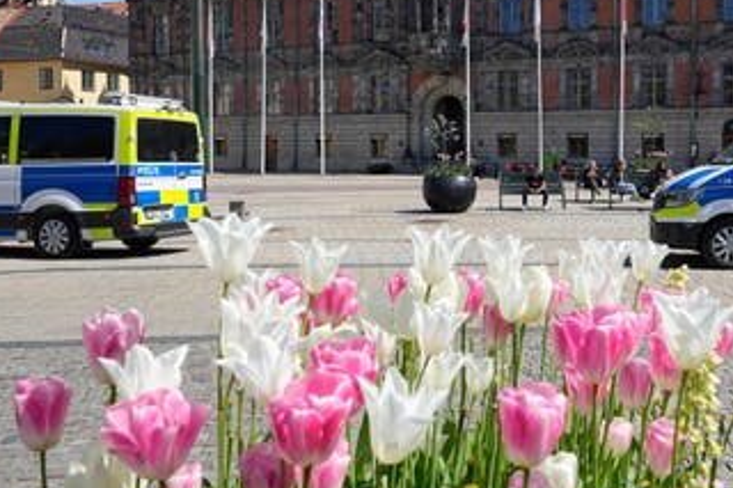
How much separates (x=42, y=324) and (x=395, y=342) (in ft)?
21.9

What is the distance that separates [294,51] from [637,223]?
3533cm

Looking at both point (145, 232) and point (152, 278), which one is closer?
point (152, 278)

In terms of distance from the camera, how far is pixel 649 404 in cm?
187

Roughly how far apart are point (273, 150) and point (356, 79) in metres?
7.29

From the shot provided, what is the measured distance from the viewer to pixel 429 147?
44418 mm

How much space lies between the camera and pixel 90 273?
11.3 m

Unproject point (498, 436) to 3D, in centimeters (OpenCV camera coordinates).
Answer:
(35, 50, 209)

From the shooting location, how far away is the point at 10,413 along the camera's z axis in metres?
5.48

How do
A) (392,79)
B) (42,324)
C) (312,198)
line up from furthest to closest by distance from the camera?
(392,79) → (312,198) → (42,324)

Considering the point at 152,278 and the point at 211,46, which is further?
the point at 211,46

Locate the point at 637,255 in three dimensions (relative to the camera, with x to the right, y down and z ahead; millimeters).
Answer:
(800, 36, 2249)

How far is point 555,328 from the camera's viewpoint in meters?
1.68

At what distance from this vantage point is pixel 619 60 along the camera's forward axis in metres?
38.3

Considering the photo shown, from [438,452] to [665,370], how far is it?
2.31ft

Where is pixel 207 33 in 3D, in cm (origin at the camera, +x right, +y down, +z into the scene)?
(-948, -1281, 4842)

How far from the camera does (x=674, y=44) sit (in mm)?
37272

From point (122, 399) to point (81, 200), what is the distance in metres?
11.9

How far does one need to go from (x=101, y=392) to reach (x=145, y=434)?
482cm

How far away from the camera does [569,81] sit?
4037 centimetres

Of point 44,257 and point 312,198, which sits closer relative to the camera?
point 44,257

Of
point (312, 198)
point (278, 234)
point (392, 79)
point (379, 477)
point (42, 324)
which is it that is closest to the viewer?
point (379, 477)

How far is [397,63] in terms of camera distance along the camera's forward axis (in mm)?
45022
